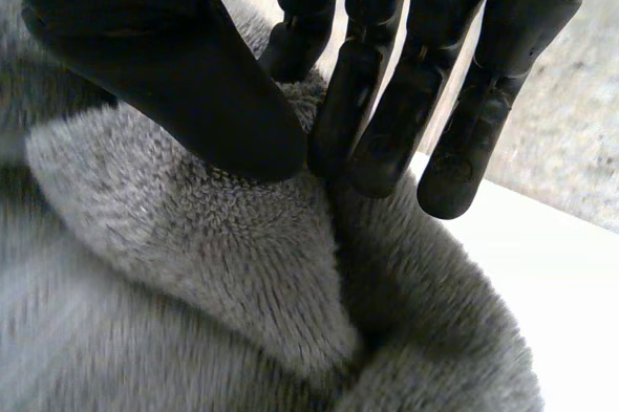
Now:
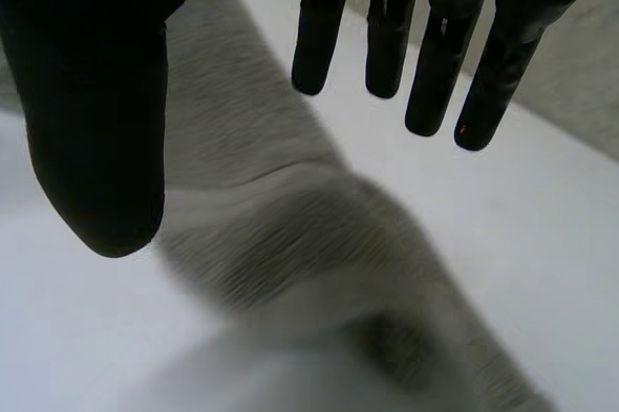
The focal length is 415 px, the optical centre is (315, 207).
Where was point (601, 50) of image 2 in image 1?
[565, 109]
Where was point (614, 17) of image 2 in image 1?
[571, 73]
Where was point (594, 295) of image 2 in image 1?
out of view
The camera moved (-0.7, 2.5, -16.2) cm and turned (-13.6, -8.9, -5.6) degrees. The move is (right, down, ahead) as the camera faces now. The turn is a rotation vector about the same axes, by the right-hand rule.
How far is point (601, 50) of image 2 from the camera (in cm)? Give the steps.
In image 1: (565, 109)
Lens distortion: small
Without the rotation = (565, 109) rotated by (13.6, 8.9, 5.6) degrees = (708, 11)
Disparity in x = 708 - 601 = 107 px
Pixels from centre = 708 - 315 = 393 px
Depth = (focal length × move right - pixels from centre × move ahead) / disparity = (415 × (-0.7) - 393 × (-16.2)) / 107 = (-290.5 - (-6366.6)) / 107 = 6076.1 / 107 = 56.8 cm
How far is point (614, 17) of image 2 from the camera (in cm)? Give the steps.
In image 1: (571, 73)
Lens distortion: small
Without the rotation = (571, 73) rotated by (13.6, 8.9, 5.6) degrees = (731, -37)
Disparity in x = 731 - 614 = 117 px
Pixels from centre = 731 - 315 = 416 px
Depth = (focal length × move right - pixels from centre × move ahead) / disparity = (415 × (-0.7) - 416 × (-16.2)) / 117 = (-290.5 - (-6739.2)) / 117 = 6448.7 / 117 = 55.1 cm
